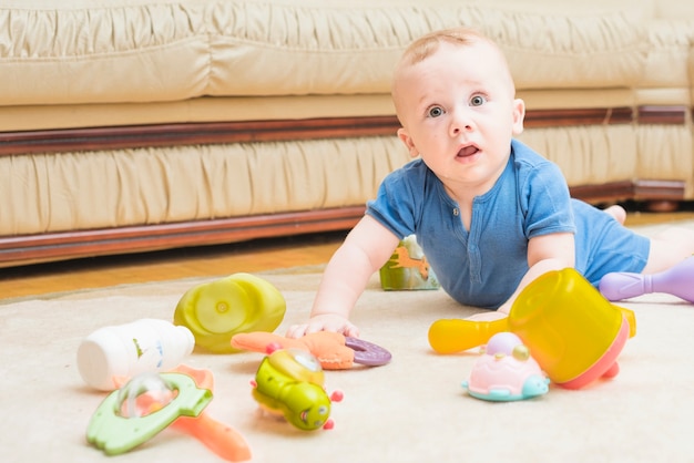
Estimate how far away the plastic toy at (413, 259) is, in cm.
146.9
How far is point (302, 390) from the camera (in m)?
0.788
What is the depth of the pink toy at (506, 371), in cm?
85.4
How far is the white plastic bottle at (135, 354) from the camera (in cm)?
89.6
